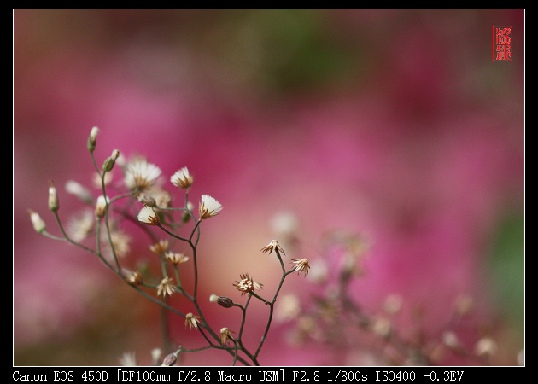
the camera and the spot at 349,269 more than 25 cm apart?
no
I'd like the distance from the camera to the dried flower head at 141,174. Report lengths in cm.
I'd estimate 14.0 cm.
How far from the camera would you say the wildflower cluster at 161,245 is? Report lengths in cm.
Looks like 13.9 cm.
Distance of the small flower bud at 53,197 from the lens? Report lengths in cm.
13.6 cm, roughly.
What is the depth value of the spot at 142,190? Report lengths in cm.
14.1 cm.
